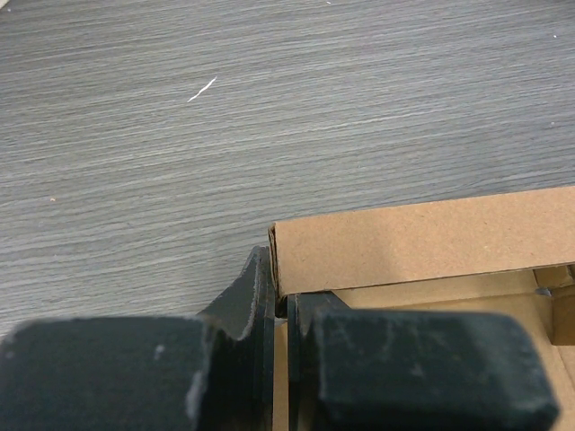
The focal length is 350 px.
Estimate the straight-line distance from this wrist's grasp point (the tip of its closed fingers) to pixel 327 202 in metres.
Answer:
0.060

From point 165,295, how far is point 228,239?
4.3 centimetres

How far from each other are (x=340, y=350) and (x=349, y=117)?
20.0cm

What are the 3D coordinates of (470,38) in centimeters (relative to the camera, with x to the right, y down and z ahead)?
(12.2, -12.0, 23.3)

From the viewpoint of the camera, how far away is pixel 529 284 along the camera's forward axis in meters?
0.173

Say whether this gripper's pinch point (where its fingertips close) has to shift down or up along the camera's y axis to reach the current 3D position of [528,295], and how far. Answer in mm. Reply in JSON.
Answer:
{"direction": "down", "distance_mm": 20}

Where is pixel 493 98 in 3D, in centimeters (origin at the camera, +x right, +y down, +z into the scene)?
(12.7, -7.4, 21.6)

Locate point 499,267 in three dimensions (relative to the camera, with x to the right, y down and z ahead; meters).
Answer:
(0.059, 0.014, 0.097)

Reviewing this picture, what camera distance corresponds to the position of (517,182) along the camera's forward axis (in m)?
0.196

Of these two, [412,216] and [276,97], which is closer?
[412,216]

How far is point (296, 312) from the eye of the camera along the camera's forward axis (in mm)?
84

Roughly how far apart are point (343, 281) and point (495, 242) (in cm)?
4.5

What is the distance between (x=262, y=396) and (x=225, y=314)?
21 millimetres

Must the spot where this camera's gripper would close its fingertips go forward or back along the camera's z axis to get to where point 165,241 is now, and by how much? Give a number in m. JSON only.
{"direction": "forward", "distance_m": 0.043}

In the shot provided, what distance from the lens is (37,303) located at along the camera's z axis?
184 millimetres

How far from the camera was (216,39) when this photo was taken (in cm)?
24.3

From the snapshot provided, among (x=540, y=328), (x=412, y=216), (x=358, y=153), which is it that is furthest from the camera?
(x=358, y=153)

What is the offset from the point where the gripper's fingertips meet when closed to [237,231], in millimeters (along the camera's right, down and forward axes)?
(-24, -11, 44)

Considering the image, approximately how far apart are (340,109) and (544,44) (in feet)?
0.471

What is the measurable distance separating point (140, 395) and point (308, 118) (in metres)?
0.204

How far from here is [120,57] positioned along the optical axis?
24.1 cm

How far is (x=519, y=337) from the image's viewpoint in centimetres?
3.3

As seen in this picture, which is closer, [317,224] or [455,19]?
[317,224]

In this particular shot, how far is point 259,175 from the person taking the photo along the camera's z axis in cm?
20.4

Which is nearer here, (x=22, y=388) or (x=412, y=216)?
(x=22, y=388)

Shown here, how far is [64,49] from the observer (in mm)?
246

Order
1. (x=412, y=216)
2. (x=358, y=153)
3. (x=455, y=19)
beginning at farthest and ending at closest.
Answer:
(x=455, y=19) > (x=358, y=153) > (x=412, y=216)
